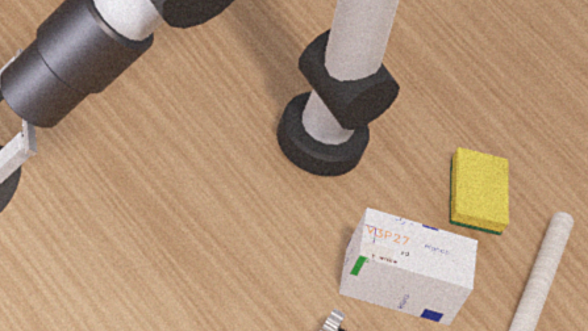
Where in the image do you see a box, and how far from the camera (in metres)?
[408, 267], 1.511 metres

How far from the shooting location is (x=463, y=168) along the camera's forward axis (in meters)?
1.68

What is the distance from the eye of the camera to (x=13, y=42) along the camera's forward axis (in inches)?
64.94

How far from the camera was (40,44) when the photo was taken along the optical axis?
4.003ft

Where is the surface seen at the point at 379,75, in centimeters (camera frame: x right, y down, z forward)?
(8.8, -9.3, 155.5)

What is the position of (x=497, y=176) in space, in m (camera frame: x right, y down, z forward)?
(0.228, 0.012, 1.687)

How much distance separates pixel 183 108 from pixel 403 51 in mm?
301

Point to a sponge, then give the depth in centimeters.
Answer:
(479, 192), 166.4 centimeters

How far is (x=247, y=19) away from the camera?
69.63 inches

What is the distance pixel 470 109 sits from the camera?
177.6cm

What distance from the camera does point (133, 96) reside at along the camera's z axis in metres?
1.65

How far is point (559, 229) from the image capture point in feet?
5.45

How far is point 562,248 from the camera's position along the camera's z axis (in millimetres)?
1650
